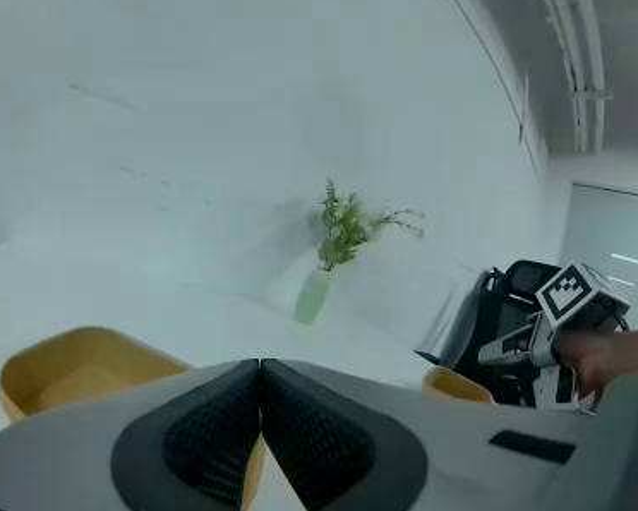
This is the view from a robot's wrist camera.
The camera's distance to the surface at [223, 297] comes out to 53 centimeters.
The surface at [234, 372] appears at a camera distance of 9 centimeters.
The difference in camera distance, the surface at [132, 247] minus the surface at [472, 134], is -70 centimeters.
